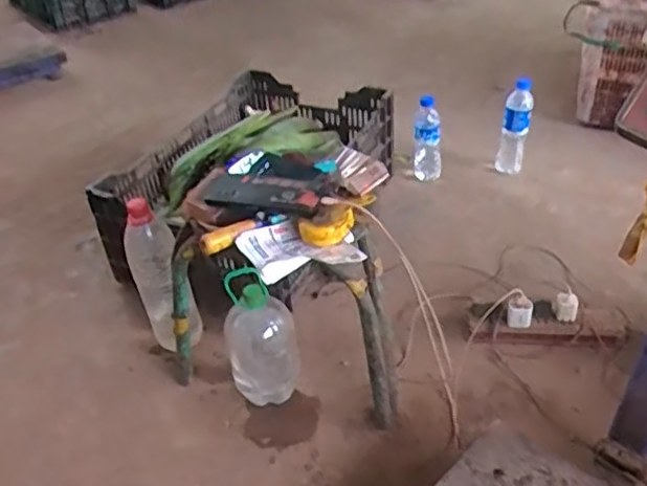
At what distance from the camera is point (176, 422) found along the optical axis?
3.593 ft

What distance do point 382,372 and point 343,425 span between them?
0.135m

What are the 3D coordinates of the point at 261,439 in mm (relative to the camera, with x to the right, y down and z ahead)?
(-100, 314, 1066)

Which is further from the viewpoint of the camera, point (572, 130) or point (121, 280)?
point (572, 130)

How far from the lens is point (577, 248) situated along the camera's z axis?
57.11 inches

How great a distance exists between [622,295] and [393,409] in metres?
0.542

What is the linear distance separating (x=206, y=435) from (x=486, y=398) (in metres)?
0.465

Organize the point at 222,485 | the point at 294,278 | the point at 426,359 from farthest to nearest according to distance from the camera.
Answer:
1. the point at 294,278
2. the point at 426,359
3. the point at 222,485

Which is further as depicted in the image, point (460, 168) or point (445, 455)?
point (460, 168)

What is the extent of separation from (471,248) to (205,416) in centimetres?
63.6

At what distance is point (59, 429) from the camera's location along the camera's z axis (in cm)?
106.4

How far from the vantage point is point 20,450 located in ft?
3.345

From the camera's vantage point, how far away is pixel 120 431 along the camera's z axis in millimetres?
1081

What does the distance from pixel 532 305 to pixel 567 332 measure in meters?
0.085

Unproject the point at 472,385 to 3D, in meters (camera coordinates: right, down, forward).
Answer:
(0.254, 0.243, 1.134)

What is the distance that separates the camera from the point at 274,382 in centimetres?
109.0

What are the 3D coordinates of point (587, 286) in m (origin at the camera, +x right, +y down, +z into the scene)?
(0.539, 0.089, 1.360)

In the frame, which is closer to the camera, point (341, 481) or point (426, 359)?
point (341, 481)

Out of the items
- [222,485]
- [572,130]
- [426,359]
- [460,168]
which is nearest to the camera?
[222,485]

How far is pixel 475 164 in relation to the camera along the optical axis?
5.787ft

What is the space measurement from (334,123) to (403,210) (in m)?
0.303

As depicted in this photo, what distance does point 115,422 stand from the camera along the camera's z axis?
1092 mm

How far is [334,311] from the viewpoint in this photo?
1365mm
